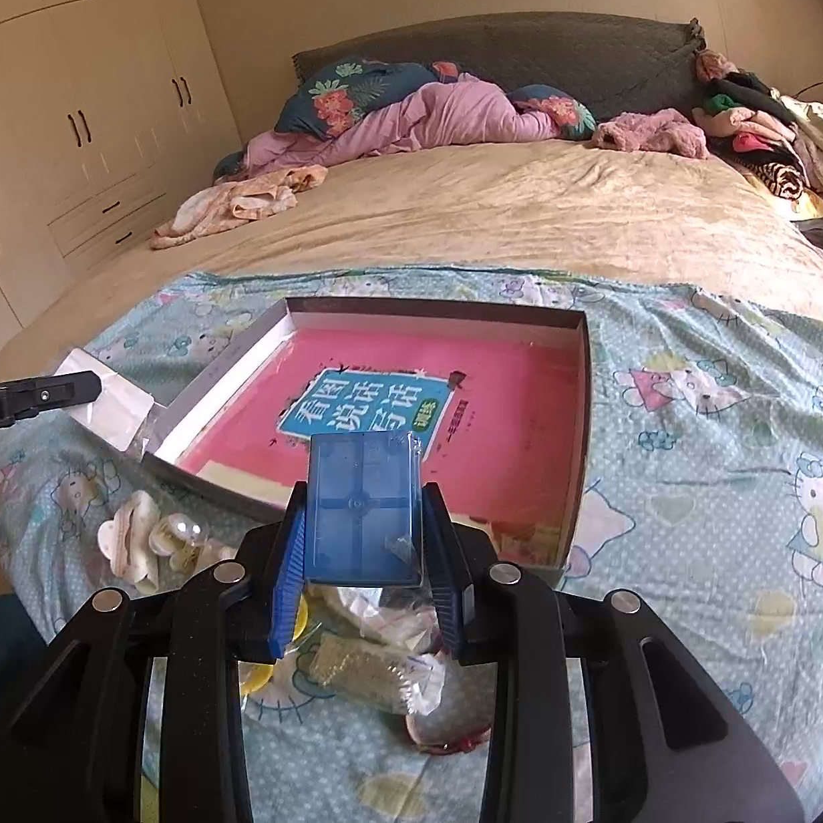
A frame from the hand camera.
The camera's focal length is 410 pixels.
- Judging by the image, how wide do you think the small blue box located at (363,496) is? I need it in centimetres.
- 3.0 centimetres
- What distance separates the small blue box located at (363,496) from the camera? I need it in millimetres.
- 106 millimetres
